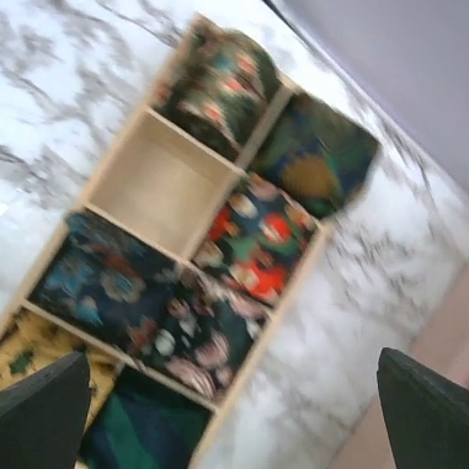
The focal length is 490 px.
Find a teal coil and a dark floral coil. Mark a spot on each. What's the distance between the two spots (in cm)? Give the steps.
Teal coil: at (145, 436), depth ≈ 29.6 cm
Dark floral coil: at (108, 277), depth ≈ 29.5 cm
Gap in the image plane ≈ 10.0 cm
Depth gap = 29.6 - 29.5 = 0.1 cm
Distance = √(gap in the image plane² + depth gap²) = √(10.0² + 0.1²) = 10.0 cm
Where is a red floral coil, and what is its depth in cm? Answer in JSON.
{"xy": [256, 240], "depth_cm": 31.1}
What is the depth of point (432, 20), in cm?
31.5
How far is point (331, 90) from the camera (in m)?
0.414
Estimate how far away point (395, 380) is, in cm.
12.9
